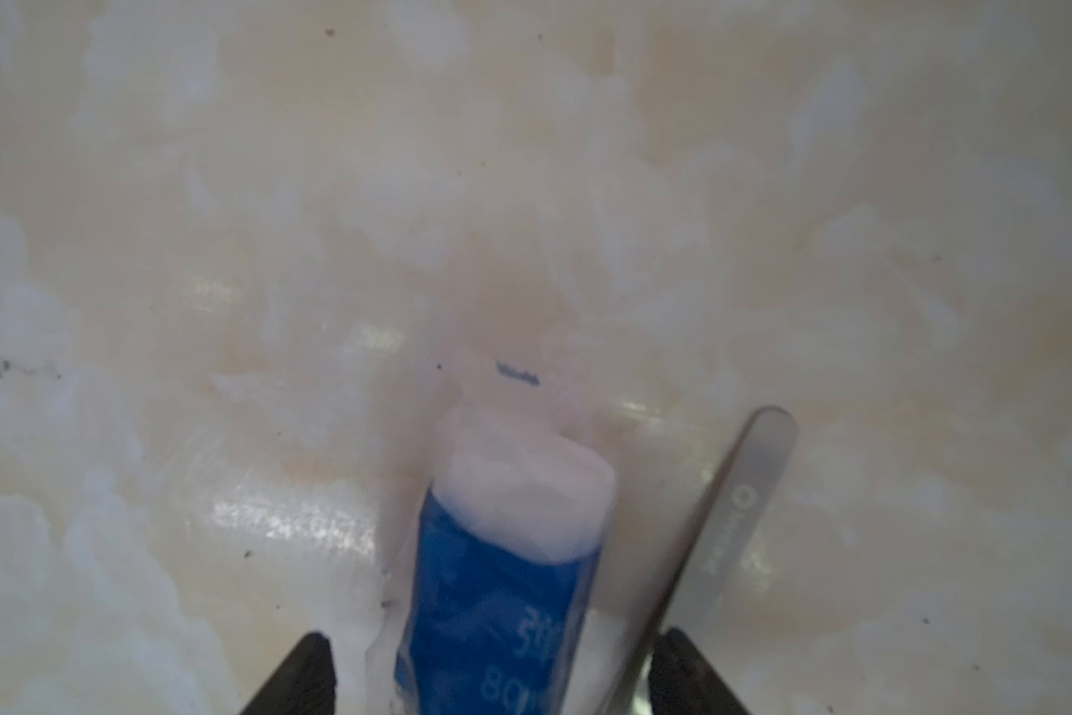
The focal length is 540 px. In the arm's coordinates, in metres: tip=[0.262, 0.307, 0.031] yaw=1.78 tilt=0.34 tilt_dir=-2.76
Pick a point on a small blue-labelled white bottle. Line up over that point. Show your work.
Small blue-labelled white bottle: at (496, 581)
Spot straight below the gripper: (480, 664)
Error right in the picture ≈ 0.003 m
Error up in the picture ≈ 0.019 m
Picture right, in the arm's axes = (cos(yaw), sin(yaw)) = (cos(1.78), sin(1.78)) = (-0.208, 0.978)
Picture up, in the arm's axes = (-sin(yaw), cos(yaw)) = (-0.978, -0.208)
Move = error right × picture right + error up × picture up = 0.003 × (-0.208, 0.978) + 0.019 × (-0.978, -0.208) = (-0.019, -0.001) m
Target = tip + move = (0.262, 0.307) + (-0.019, -0.001) = (0.243, 0.306) m
Distance to move = √((-0.019)² + (-0.001)²) = 0.019 m
Lined up before moving (within 0.02 m)? 0.019 < 0.02, so yes
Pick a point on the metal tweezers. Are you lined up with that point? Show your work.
Metal tweezers: at (722, 515)
Spot straight below the gripper: (480, 664)
Error right in the picture ≈ 0.049 m
Error up in the picture ≈ 0.017 m
Picture right, in the arm's axes = (cos(yaw), sin(yaw)) = (cos(1.78), sin(1.78)) = (-0.208, 0.978)
Picture up, in the arm's axes = (-sin(yaw), cos(yaw)) = (-0.978, -0.208)
Move = error right × picture right + error up × picture up = 0.049 × (-0.208, 0.978) + 0.017 × (-0.978, -0.208) = (-0.027, 0.044) m
Target = tip + move = (0.262, 0.307) + (-0.027, 0.044) = (0.235, 0.351) m
Distance to move = √((-0.027)² + 0.044²) = 0.052 m
Lined up (within 0.02 m)? 0.052 ≥ 0.02, so no
